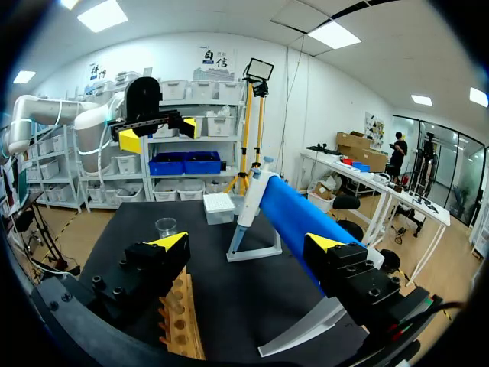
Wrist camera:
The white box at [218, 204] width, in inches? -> It measures about 4.2 in.
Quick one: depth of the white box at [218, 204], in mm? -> Roughly 591 mm.
